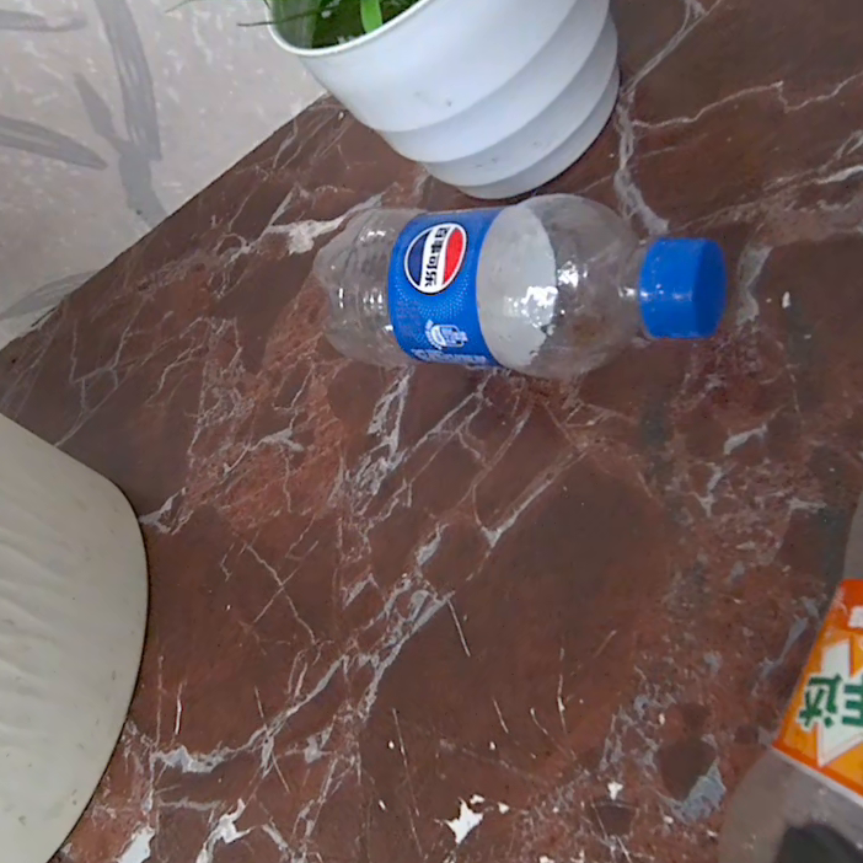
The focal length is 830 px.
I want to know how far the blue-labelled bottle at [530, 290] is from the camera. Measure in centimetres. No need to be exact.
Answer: 29 cm
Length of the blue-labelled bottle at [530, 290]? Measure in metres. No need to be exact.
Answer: 0.15 m
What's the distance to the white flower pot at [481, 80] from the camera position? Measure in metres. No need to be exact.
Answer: 0.31 m
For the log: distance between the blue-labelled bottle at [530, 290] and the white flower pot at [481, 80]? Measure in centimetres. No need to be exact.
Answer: 8 cm
